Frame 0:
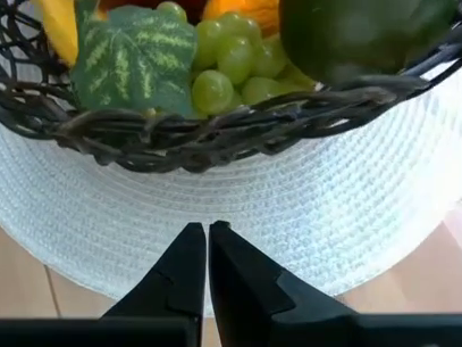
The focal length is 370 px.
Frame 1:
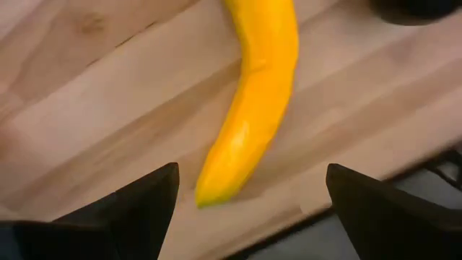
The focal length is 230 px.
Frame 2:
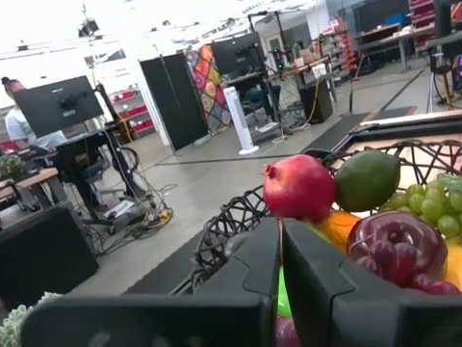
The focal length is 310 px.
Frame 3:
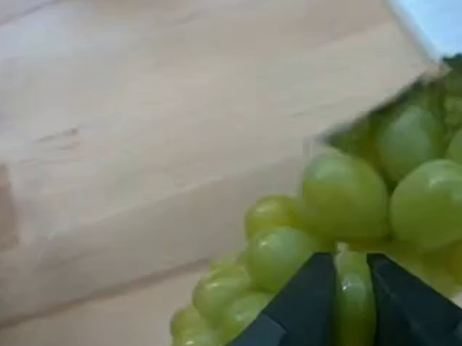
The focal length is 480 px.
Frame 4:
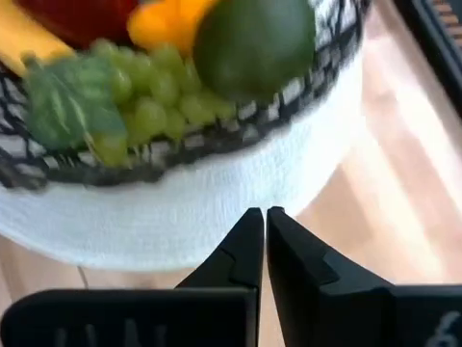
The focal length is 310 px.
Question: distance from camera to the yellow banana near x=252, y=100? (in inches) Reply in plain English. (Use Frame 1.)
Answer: Somewhere near 5.5 inches.

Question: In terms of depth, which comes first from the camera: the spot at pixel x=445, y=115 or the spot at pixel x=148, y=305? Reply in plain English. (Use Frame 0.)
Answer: The closer one is the spot at pixel x=148, y=305.

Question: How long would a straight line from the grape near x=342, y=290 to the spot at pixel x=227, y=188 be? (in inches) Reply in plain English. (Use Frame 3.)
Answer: About 4.5 inches, straight-line.

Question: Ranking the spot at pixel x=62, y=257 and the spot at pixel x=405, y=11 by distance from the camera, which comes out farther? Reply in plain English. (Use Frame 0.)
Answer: The more distant is the spot at pixel x=62, y=257.

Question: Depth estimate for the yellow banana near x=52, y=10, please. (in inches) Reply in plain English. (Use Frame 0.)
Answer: Around 6.1 inches.

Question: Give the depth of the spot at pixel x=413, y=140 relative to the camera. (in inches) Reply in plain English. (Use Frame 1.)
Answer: It's 8.5 inches away.

